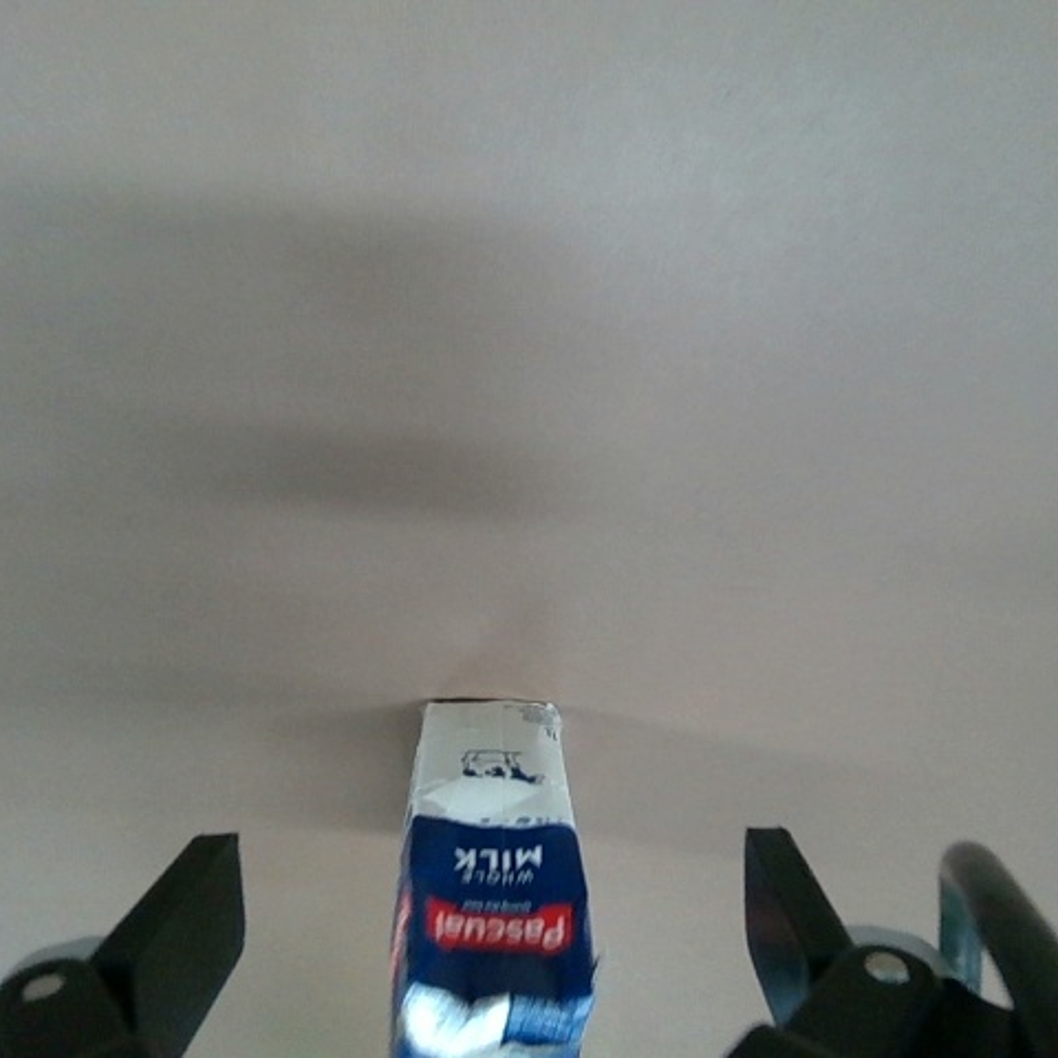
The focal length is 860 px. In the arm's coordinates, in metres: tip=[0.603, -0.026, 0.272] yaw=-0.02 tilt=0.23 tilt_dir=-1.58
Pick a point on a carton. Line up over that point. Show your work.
Carton: at (492, 942)
Spot straight below the gripper: (520, 464)
Gap right in the image ≈ -0.009 m
Gap up in the image ≈ -0.132 m
Image right, in the arm's axes = (cos(yaw), sin(yaw)) = (cos(-0.02), sin(-0.02)) = (1.000, -0.020)
Image up, in the arm's axes = (-sin(yaw), cos(yaw)) = (0.020, 1.000)
Move = gap right · image right + gap up · image up = -0.009 · (1.000, -0.020) + (-0.132) · (0.020, 1.000) = (-0.012, -0.132) m
New position = tip + move = (0.603, -0.026) + (-0.012, -0.132) = (0.591, -0.158) m
Length of the move = √((-0.012)² + (-0.132)²) = 0.133 m
Lined up before the move (within 0.02 m)? 0.133 ≥ 0.02, so no
